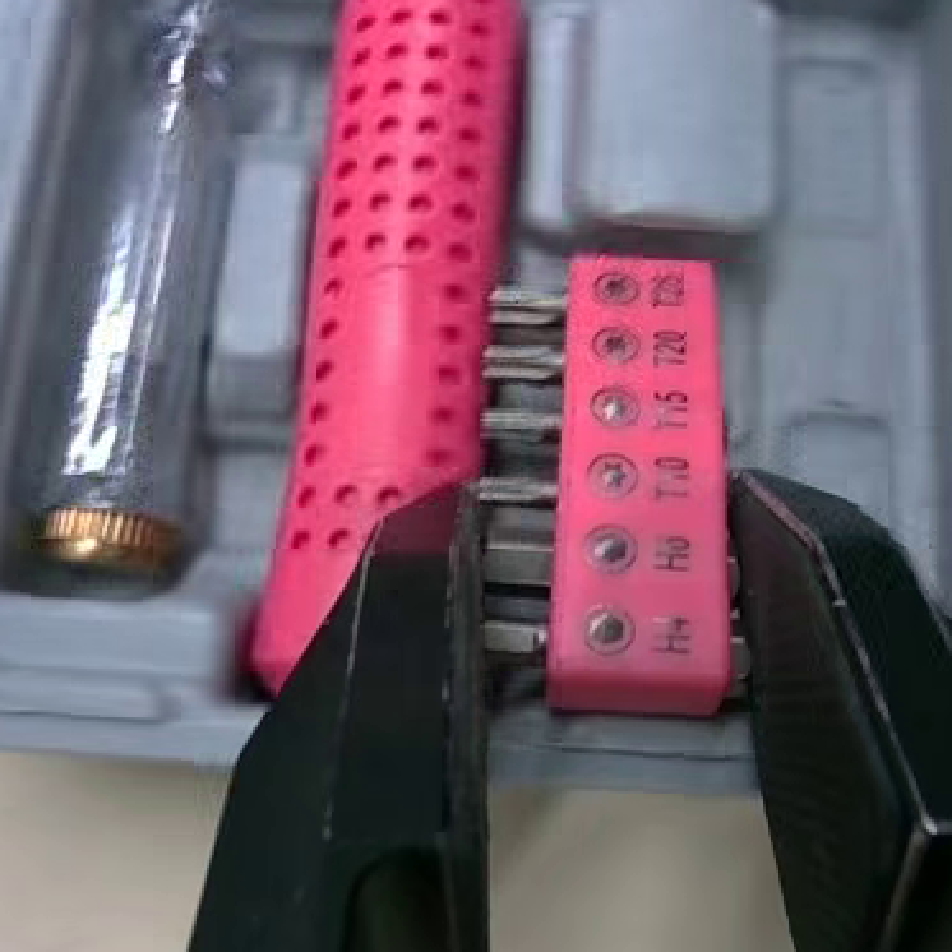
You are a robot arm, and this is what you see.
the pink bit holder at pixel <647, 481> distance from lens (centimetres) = 9.7
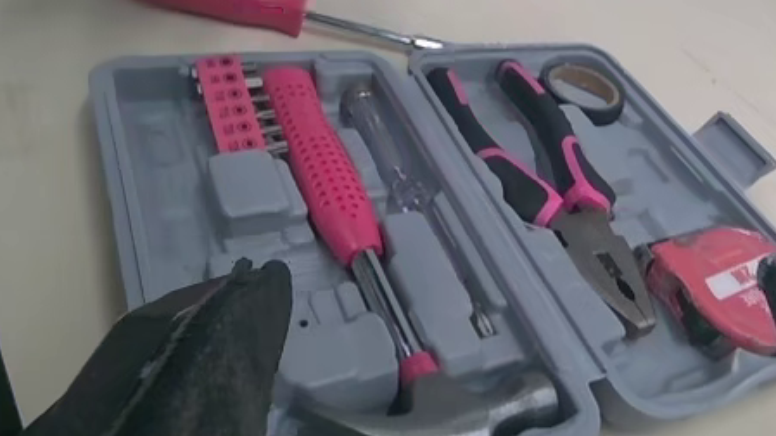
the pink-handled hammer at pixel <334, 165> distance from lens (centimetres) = 24.4
